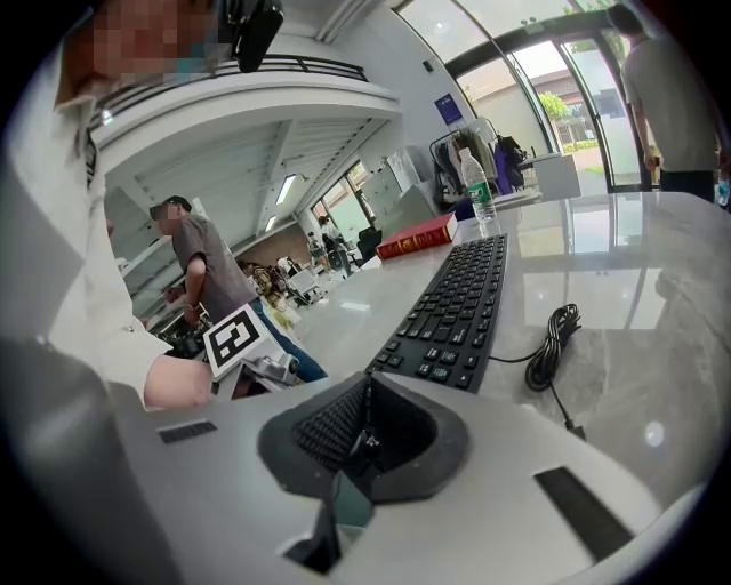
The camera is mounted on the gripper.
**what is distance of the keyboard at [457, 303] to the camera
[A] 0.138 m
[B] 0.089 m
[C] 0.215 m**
[C]

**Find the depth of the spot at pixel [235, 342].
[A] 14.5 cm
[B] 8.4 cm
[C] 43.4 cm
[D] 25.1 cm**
[A]

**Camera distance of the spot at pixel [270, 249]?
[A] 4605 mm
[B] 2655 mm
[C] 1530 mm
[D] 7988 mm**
[A]

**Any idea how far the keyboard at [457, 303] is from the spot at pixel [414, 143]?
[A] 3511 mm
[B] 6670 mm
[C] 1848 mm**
[A]

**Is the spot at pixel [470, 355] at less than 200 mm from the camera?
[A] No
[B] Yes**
[B]

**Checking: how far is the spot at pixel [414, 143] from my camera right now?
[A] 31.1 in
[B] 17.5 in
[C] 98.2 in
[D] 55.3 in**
[C]

